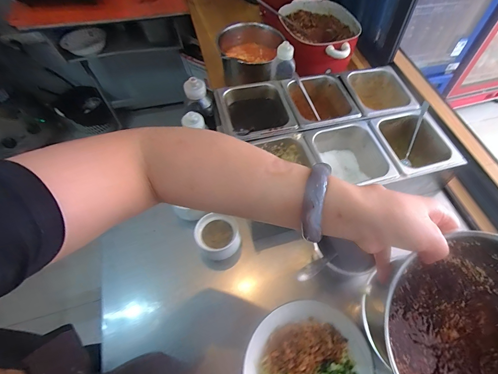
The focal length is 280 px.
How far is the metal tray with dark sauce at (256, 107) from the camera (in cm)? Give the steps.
Endpoints: (219, 118), (288, 103)
Actual size: about 17.9 cm
Size in pixels = sqrt((288 - 219)^2 + (118 - 103)^2) = 71 px
Depth = focal length * actual size / size in pixels = 280 * 17.9 / 71 = 70.6 cm
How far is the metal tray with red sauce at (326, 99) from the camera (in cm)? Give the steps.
Endpoints: (281, 82), (361, 115)
Actual size: about 23.1 cm
Size in pixels = sqrt((361 - 281)^2 + (115 - 82)^2) = 87 px
Depth = focal length * actual size / size in pixels = 280 * 23.1 / 87 = 74.3 cm
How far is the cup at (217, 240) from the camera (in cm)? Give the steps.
Endpoints: (216, 213), (216, 261)
Actual size: about 9.6 cm
Size in pixels = 261 - 213 = 48 px
Depth = focal length * actual size / size in pixels = 280 * 9.6 / 48 = 56.0 cm
